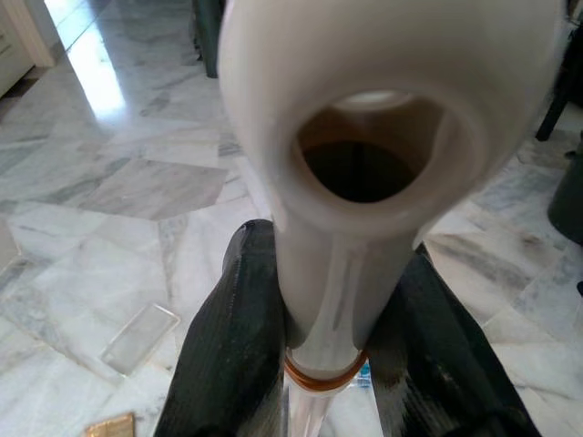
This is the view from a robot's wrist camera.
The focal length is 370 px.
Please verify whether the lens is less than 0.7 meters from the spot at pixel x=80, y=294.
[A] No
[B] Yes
[A]

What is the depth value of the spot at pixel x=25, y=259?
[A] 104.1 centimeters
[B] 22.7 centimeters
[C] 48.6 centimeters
[A]

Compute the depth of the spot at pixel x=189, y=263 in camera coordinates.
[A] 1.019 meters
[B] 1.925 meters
[A]

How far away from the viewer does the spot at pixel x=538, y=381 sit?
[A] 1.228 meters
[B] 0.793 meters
[B]

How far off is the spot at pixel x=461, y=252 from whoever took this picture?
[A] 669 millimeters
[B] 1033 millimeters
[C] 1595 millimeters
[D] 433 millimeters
[B]

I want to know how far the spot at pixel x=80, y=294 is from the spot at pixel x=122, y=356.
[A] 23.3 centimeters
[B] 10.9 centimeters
[A]

